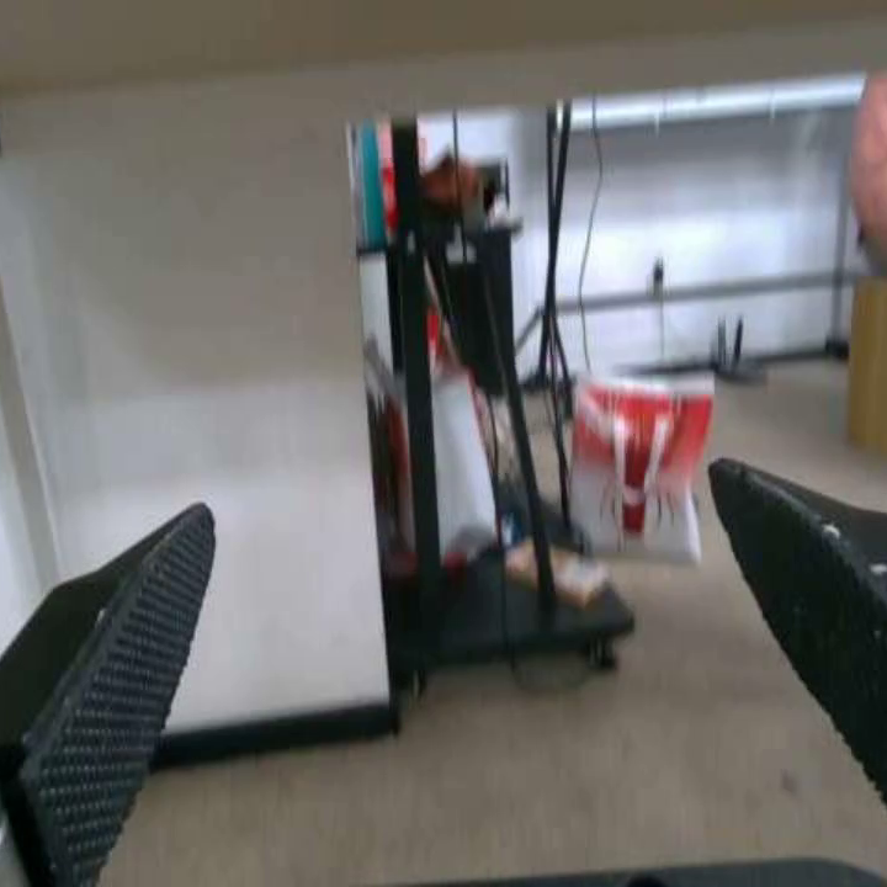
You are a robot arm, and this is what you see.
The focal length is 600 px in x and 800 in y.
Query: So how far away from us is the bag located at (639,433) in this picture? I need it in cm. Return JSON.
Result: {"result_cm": 130.0}
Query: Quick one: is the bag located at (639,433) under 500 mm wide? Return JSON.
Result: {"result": true}
